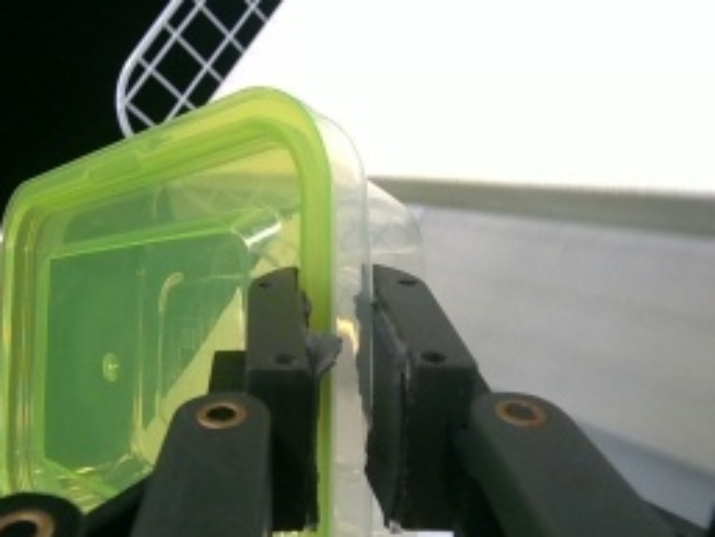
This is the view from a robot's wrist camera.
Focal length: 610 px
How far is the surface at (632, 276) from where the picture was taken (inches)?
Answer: Roughly 13.4 inches from the viewpoint.
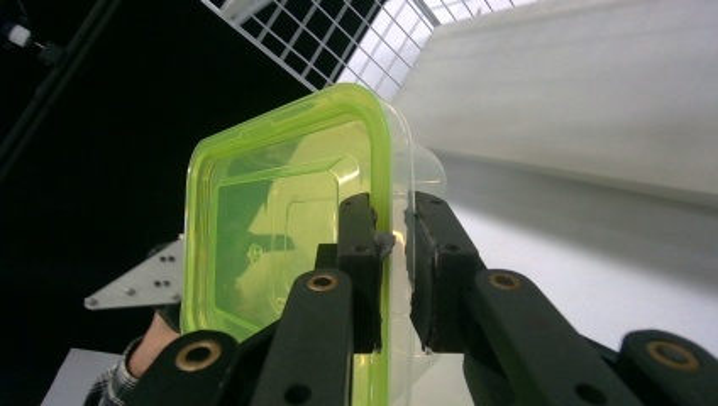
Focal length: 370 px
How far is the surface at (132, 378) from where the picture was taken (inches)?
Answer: Roughly 14.6 inches from the viewpoint.
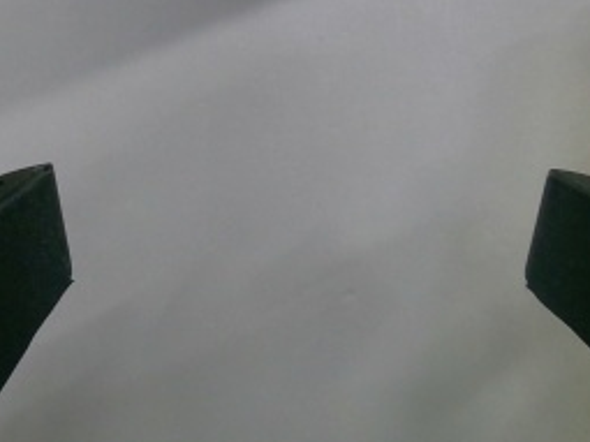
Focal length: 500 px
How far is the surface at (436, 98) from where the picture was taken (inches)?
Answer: Roughly 6.1 inches from the viewpoint.
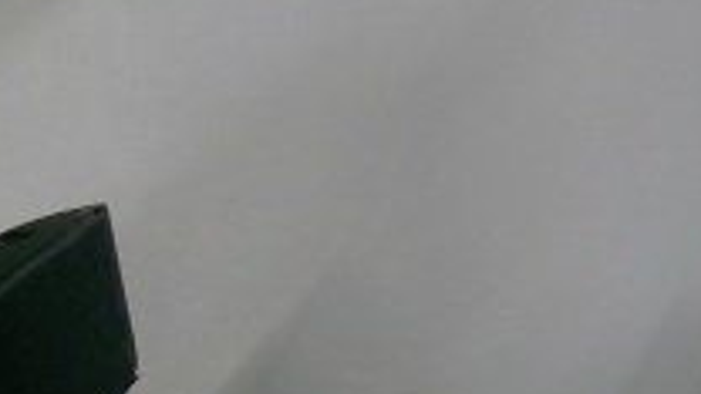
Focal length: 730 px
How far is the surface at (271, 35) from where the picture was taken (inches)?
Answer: Roughly 5.9 inches from the viewpoint.
